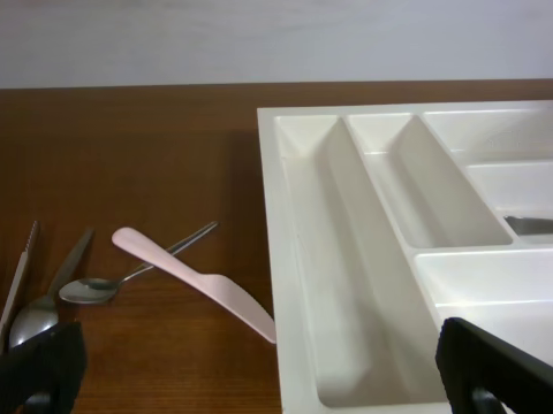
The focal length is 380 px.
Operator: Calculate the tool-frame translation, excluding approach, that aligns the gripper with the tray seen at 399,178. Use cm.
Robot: 14.5 cm right, 7.6 cm down
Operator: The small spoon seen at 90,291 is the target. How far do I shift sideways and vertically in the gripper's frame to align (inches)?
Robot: 5.1 in left, 4.2 in down
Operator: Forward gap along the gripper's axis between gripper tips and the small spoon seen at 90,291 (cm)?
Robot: 15.2 cm
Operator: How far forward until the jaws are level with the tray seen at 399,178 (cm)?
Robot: 30.3 cm
